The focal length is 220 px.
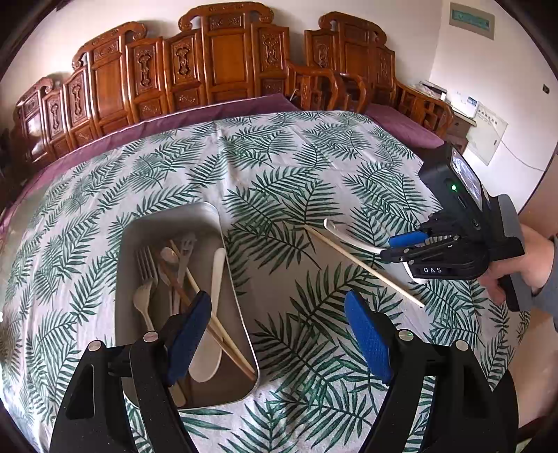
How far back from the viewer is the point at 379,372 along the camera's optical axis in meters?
0.067

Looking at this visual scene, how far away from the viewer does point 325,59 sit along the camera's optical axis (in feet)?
3.115

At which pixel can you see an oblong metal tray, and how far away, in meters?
(237, 315), 0.210 meters

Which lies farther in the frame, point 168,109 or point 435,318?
point 168,109

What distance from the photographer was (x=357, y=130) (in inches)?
20.77

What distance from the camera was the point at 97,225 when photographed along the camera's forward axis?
0.913ft

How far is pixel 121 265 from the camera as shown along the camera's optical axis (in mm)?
183

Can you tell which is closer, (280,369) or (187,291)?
(280,369)

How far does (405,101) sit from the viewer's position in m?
1.073

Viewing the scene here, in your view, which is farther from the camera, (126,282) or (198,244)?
(198,244)

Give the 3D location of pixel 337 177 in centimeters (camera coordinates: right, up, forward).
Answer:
(10.7, 10.9, 36.9)

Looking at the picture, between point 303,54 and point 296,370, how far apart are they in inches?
56.91

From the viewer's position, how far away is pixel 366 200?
0.334m

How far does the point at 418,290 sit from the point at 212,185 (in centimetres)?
35.2

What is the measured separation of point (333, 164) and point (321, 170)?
40 mm

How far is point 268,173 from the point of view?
36.6 centimetres

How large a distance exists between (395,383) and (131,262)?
26.4 cm

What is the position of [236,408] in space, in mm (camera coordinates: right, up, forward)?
(-39, -161, 151)
